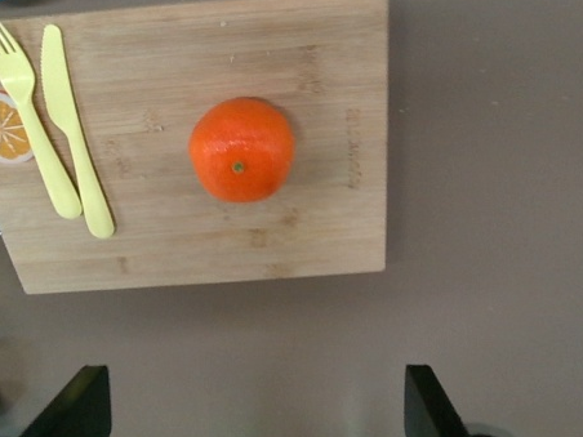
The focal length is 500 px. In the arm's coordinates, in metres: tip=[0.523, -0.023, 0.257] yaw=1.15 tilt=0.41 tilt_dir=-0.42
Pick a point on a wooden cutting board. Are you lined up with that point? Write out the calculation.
Wooden cutting board: at (150, 68)
Going straight down, the gripper lands at: (272, 140)
Gap right in the picture ≈ -0.089 m
Gap up in the picture ≈ 0.038 m
Picture right, in the arm's axes = (cos(yaw), sin(yaw)) = (cos(1.15), sin(1.15)) = (0.408, 0.913)
Picture up, in the arm's axes = (-sin(yaw), cos(yaw)) = (-0.913, 0.408)
Move = gap right × picture right + gap up × picture up = -0.089 × (0.408, 0.913) + 0.038 × (-0.913, 0.408) = (-0.071, -0.066) m
Target = tip + move = (0.523, -0.023) + (-0.071, -0.066) = (0.452, -0.089) m
Distance to move = √((-0.071)² + (-0.066)²) = 0.097 m
Lined up (within 0.02 m)? 0.097 ≥ 0.02, so no
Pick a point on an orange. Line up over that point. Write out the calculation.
Orange: at (241, 143)
Going straight down, the gripper lands at: (272, 140)
Gap right in the picture ≈ -0.020 m
Gap up in the picture ≈ 0.001 m
Picture right, in the arm's axes = (cos(yaw), sin(yaw)) = (cos(1.15), sin(1.15)) = (0.408, 0.913)
Picture up, in the arm's axes = (-sin(yaw), cos(yaw)) = (-0.913, 0.408)
Move = gap right × picture right + gap up × picture up = -0.020 × (0.408, 0.913) + 0.001 × (-0.913, 0.408) = (-0.009, -0.018) m
Target = tip + move = (0.523, -0.023) + (-0.009, -0.018) = (0.514, -0.041) m
Distance to move = √((-0.009)² + (-0.018)²) = 0.02012 m
Lined up before moving (within 0.02 m)? 0.02012 ≥ 0.02, so no
